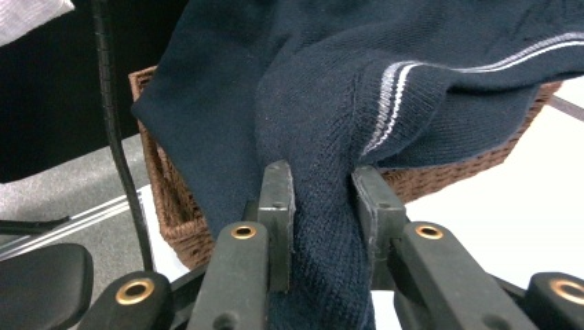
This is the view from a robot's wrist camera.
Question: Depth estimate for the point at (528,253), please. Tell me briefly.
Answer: Measured from the camera, the point at (528,253) is 11.3 inches away.

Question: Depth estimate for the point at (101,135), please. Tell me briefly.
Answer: Measured from the camera, the point at (101,135) is 49.5 inches away.

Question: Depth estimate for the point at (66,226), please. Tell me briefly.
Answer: Measured from the camera, the point at (66,226) is 46.2 inches away.

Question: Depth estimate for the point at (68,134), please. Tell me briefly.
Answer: Measured from the camera, the point at (68,134) is 47.1 inches away.

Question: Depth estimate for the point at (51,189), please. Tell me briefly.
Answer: Measured from the camera, the point at (51,189) is 51.8 inches away.

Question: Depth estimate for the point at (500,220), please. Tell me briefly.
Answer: Measured from the camera, the point at (500,220) is 12.3 inches away.

